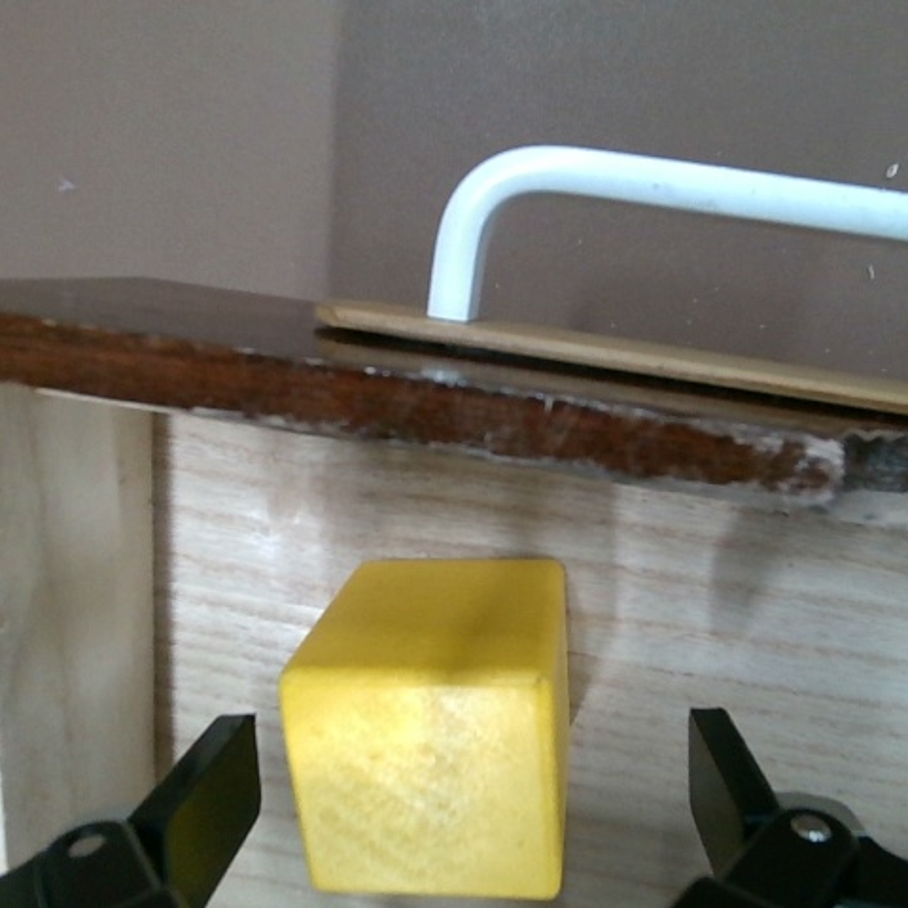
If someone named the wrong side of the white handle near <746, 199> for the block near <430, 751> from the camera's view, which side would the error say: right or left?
Right.
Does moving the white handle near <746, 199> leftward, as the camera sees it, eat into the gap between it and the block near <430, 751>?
Yes.
